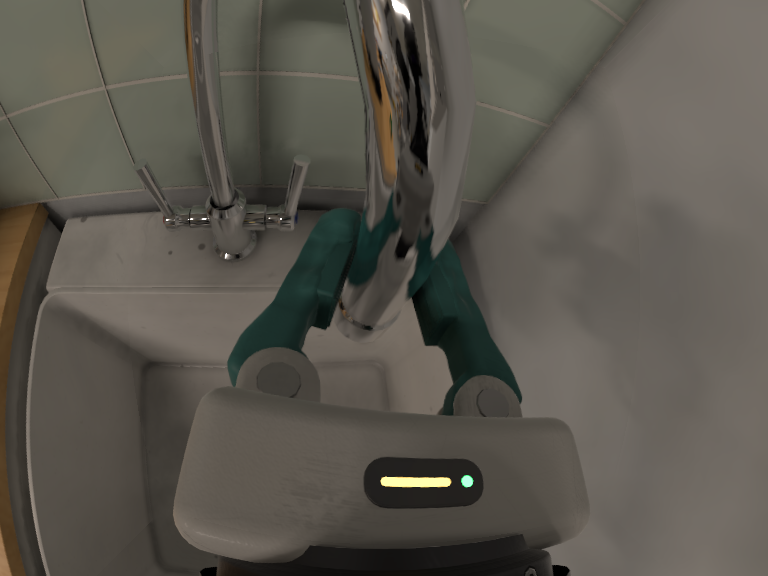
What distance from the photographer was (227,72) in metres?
0.208

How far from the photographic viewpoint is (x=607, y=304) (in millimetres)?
244

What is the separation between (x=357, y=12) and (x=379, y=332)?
0.104 metres

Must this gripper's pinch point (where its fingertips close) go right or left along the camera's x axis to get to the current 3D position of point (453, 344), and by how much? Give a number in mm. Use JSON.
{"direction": "right", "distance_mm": 21}

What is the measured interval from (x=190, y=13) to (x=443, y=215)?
18.6 cm

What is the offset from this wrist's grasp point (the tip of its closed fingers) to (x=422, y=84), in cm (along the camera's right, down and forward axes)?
(0.7, -1.7, -7.5)

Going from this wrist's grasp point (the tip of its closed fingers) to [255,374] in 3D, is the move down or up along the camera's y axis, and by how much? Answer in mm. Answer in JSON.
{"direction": "down", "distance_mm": 35}

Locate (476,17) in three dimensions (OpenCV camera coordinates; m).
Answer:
(0.073, -0.214, 0.188)

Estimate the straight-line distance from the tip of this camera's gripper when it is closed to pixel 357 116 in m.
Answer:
0.217

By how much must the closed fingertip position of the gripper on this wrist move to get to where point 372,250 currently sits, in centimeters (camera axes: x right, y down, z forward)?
(-0.2, 0.8, -4.1)

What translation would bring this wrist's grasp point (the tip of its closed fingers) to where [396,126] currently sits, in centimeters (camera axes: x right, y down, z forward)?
(0.3, -1.1, -6.9)

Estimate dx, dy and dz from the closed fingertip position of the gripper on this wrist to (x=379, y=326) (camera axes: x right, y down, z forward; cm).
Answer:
(-0.1, 3.1, -0.2)

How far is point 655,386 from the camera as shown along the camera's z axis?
0.617 ft

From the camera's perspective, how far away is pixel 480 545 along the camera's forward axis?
3.3 centimetres

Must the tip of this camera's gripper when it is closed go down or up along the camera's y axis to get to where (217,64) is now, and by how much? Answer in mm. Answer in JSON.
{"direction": "up", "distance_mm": 127}

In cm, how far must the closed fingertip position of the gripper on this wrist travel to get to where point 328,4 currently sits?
20.0

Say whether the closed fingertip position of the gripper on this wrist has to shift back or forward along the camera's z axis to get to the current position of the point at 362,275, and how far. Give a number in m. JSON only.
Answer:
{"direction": "back", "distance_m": 0.030}

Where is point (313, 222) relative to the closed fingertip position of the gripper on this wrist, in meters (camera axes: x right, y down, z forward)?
(-0.087, -0.064, 0.271)

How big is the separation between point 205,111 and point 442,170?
0.206 metres

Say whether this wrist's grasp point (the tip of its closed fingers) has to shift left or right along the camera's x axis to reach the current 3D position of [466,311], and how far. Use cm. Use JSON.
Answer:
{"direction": "right", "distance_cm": 2.5}
